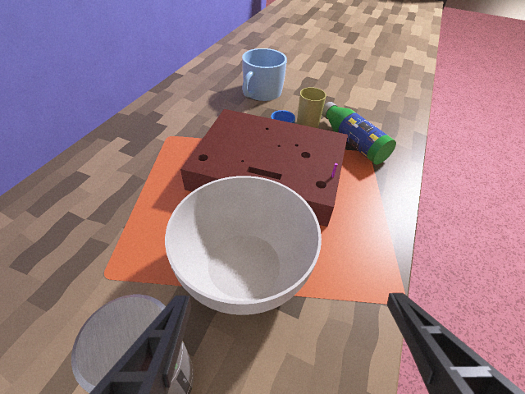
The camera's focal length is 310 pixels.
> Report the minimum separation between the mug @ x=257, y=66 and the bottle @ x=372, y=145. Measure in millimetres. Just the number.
112
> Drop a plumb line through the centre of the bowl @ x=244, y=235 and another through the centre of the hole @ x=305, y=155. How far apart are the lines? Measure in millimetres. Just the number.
187
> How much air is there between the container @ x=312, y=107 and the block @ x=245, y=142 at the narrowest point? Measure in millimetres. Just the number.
43
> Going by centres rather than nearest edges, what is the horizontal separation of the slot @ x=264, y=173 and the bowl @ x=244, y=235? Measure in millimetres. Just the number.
126
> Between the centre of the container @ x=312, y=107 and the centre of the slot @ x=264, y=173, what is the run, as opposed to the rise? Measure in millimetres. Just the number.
202
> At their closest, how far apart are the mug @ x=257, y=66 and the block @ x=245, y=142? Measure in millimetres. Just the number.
80
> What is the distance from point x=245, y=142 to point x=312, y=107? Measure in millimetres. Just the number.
147
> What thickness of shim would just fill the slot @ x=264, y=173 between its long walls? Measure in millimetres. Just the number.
12
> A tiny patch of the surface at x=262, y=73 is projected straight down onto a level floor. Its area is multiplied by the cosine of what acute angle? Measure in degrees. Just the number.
89
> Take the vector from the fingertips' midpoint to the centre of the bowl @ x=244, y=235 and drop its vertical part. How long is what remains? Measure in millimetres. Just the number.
149
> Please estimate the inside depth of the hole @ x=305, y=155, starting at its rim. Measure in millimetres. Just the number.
7
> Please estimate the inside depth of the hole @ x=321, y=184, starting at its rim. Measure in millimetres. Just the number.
8
